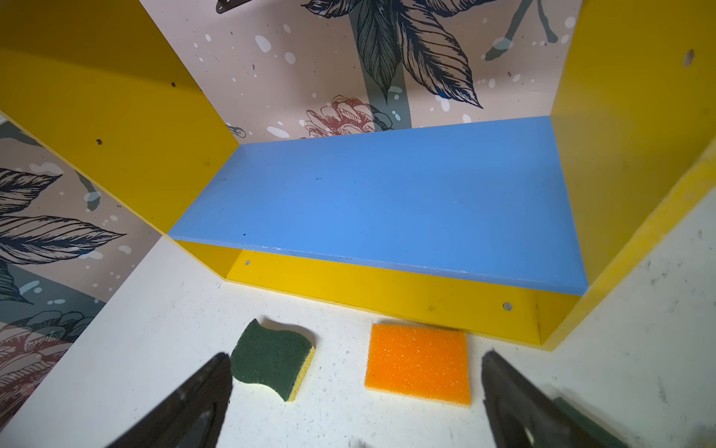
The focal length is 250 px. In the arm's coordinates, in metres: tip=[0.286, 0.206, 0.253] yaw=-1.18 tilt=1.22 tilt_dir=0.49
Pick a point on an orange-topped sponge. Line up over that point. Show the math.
Orange-topped sponge: pixel (419, 364)
Spot straight below the gripper: (418, 433)
Gap right in the image ~ 0.012 m
Gap up in the image ~ 0.057 m
Image right, in the arm's axes = (cos(yaw), sin(yaw)) = (cos(-1.18), sin(-1.18)) = (0.381, -0.925)
Image up, in the arm's axes = (-sin(yaw), cos(yaw)) = (0.925, 0.381)
Move = gap right * image right + gap up * image up = 0.012 * (0.381, -0.925) + 0.057 * (0.925, 0.381) = (0.057, 0.011) m
New position = tip + move = (0.286, 0.206) + (0.057, 0.011) = (0.343, 0.217) m
Distance to move = sqrt(0.057**2 + 0.011**2) = 0.058 m
Lined up before moving (within 0.02 m)? 0.058 >= 0.02, so no
